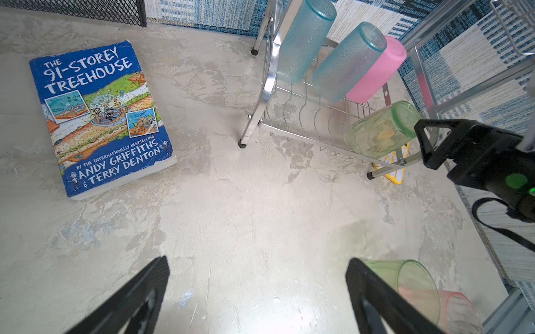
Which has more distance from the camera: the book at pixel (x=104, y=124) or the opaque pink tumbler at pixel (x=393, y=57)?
The opaque pink tumbler.
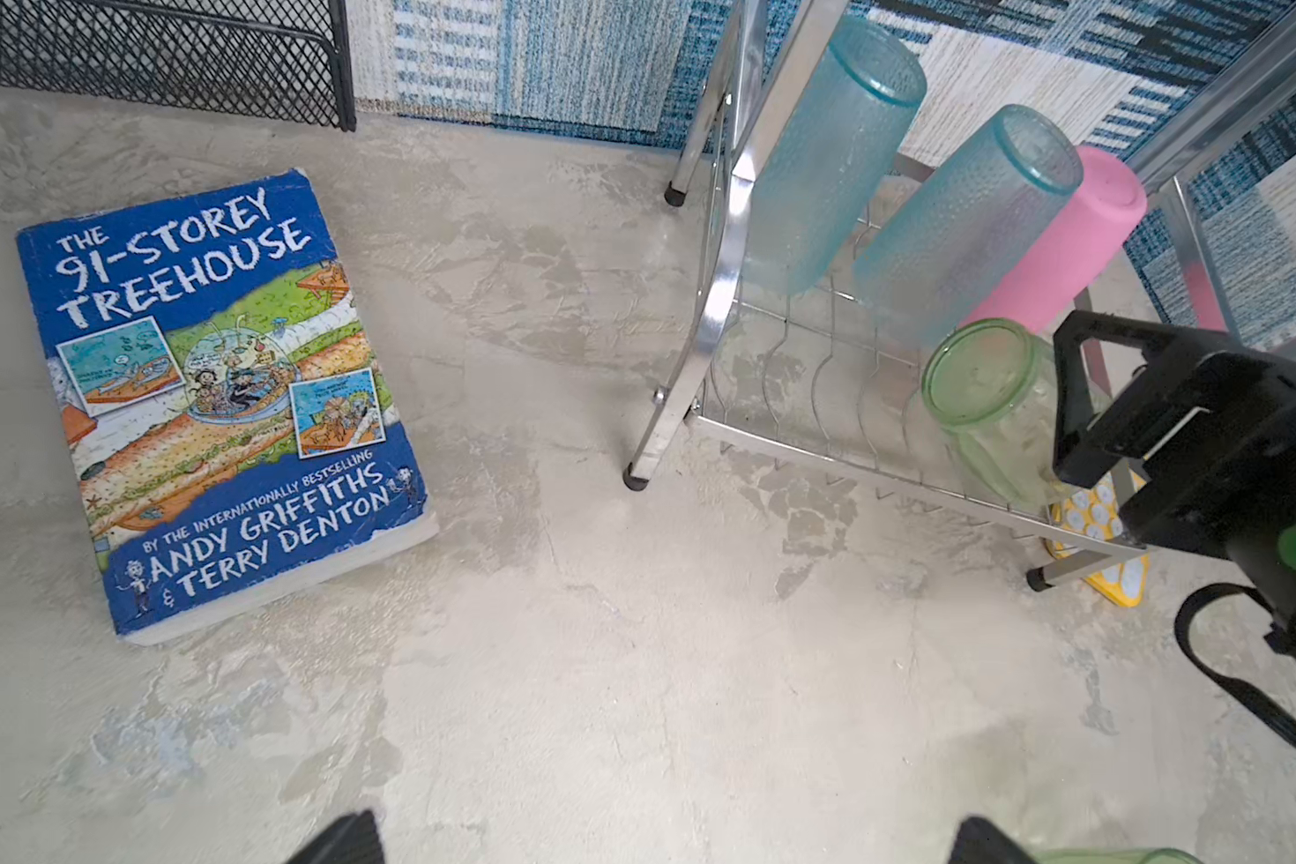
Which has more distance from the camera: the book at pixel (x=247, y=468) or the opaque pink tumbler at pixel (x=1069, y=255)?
The opaque pink tumbler.
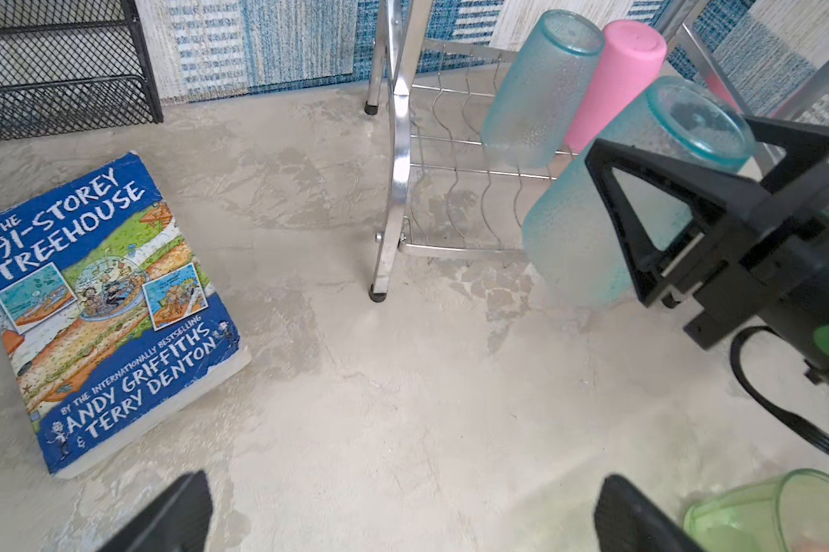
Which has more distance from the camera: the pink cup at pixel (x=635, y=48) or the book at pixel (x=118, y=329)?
The pink cup.
